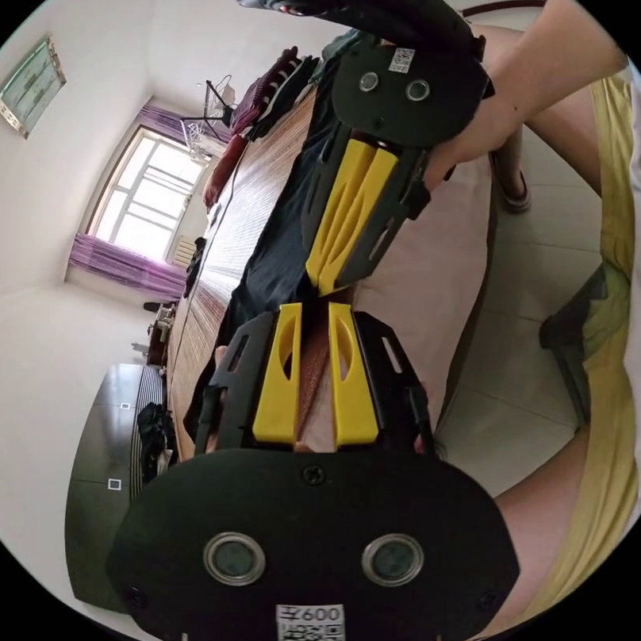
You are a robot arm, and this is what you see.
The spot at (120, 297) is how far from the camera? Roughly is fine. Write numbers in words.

three thousand nine hundred fifty-one millimetres

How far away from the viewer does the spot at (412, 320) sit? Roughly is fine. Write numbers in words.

two hundred eighty-nine millimetres

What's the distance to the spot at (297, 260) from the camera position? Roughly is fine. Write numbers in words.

four hundred fifteen millimetres

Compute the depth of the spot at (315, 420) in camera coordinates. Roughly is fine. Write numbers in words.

three hundred twelve millimetres

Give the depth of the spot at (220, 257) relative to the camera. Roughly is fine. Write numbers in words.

one thousand sixty-two millimetres

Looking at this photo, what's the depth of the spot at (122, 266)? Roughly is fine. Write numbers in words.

three thousand seven hundred seventy-eight millimetres

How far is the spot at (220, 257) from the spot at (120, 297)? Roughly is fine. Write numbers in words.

five thousand twenty-nine millimetres

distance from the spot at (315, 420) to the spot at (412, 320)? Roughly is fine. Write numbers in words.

one hundred ninety-seven millimetres

